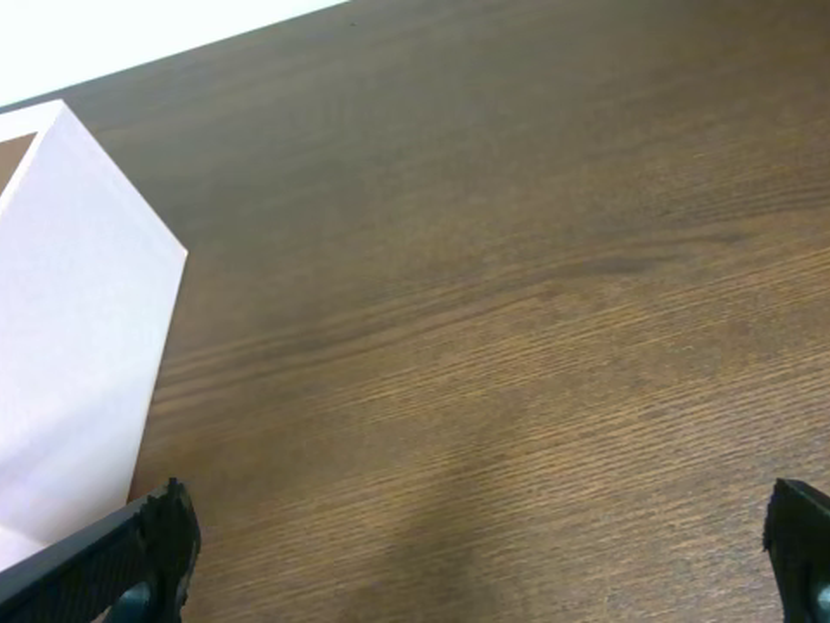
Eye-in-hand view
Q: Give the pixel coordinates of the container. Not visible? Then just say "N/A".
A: (38, 346)
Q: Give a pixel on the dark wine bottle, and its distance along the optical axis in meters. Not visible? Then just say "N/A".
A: N/A
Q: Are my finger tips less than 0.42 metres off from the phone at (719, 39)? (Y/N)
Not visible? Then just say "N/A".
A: N/A
